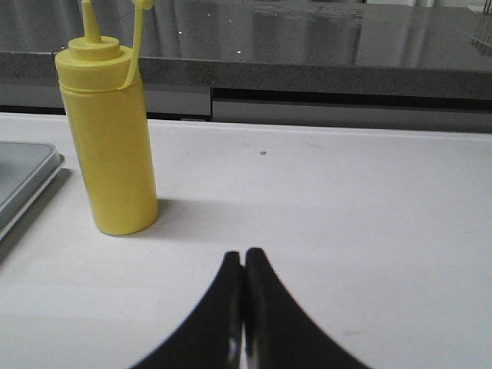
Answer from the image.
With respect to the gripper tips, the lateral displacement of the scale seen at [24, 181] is 0.219 m left.
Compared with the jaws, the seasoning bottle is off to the left.
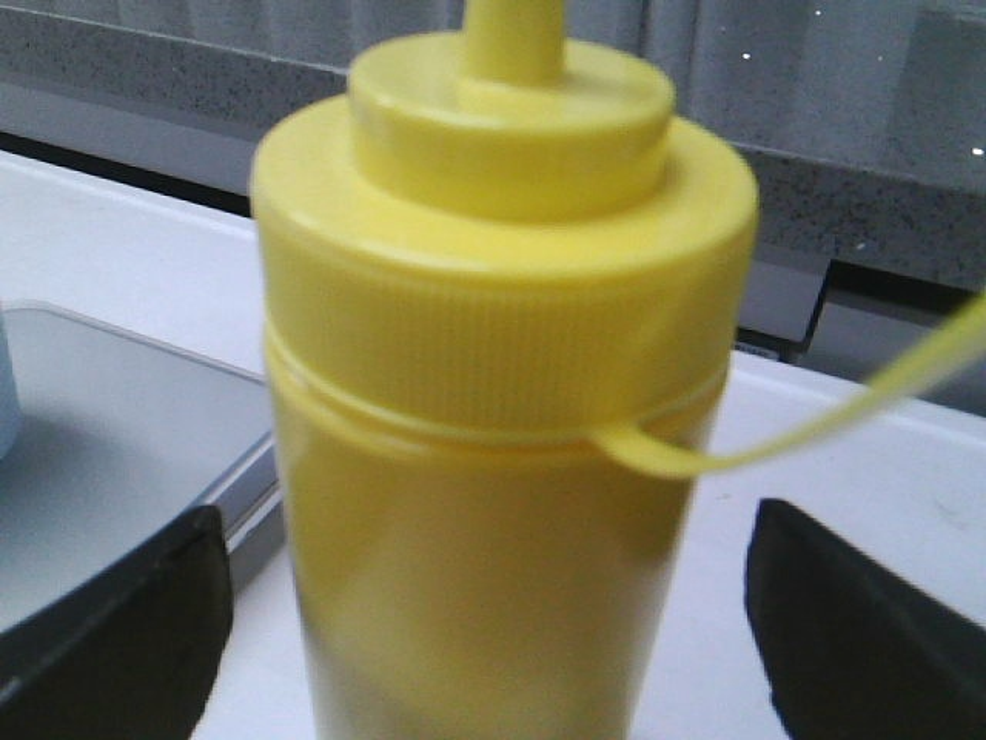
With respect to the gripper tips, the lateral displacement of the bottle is 0.002 m left.
